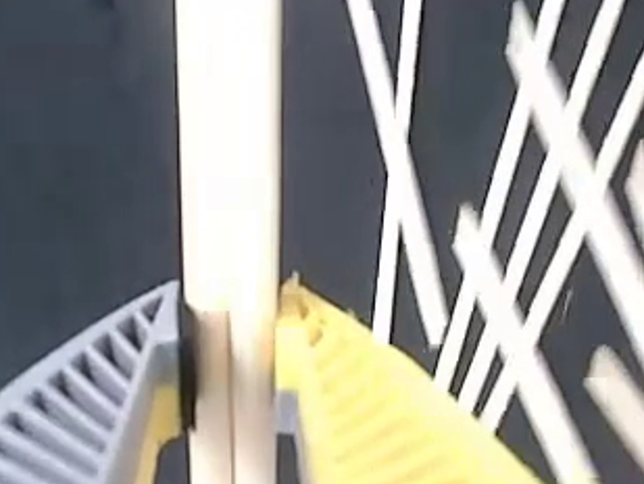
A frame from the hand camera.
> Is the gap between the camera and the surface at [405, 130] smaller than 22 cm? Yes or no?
no
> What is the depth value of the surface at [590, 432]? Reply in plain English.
From the lens, the surface at [590, 432] is about 31.8 cm away.
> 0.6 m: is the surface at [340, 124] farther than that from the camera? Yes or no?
no
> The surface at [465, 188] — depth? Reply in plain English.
Seen from the camera, the surface at [465, 188] lies at a depth of 33.1 cm.
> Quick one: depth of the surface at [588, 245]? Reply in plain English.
From the lens, the surface at [588, 245] is about 32.3 cm away.
